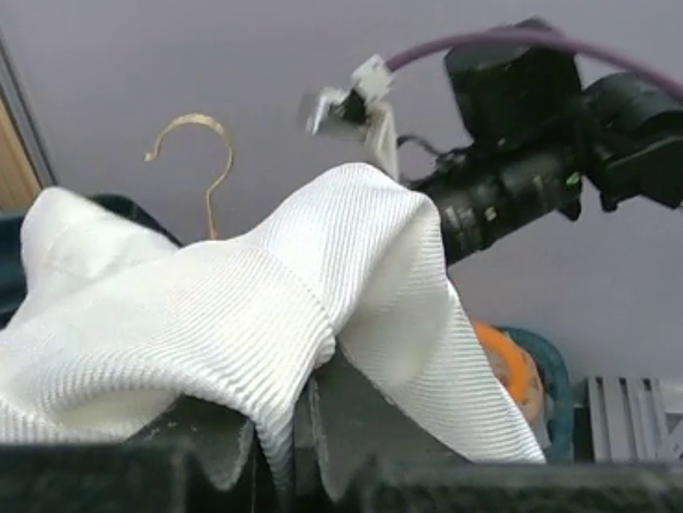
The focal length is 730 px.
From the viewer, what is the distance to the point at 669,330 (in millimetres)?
955

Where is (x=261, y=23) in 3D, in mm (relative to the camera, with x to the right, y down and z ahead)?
(-92, -268, 817)

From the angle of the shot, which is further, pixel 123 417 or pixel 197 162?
pixel 197 162

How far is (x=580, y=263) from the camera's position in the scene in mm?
922

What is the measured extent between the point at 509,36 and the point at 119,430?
1.225 feet

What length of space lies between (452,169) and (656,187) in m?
0.12

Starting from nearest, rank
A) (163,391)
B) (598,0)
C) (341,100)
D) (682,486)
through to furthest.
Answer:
(682,486) → (163,391) → (341,100) → (598,0)

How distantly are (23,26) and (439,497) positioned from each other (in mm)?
983

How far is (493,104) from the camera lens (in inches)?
16.70

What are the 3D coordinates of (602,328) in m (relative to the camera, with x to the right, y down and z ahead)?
(0.339, 0.093, 0.974)

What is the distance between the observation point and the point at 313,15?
2.625ft

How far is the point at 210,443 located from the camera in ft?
0.25

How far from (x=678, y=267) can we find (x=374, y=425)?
907 millimetres

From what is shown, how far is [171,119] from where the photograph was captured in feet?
3.01

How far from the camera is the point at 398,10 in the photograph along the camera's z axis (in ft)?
2.56

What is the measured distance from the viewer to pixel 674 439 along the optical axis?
2.207 ft

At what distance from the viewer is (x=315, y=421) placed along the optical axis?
0.09m

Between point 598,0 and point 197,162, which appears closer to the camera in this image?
point 598,0

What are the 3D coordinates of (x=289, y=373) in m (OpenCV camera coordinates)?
(-0.007, 0.015, 0.095)

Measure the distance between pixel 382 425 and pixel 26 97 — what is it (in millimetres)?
986

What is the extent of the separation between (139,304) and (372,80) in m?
0.32

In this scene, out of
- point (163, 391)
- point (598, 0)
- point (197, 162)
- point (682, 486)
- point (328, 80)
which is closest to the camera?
point (682, 486)

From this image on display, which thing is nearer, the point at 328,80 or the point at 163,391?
the point at 163,391
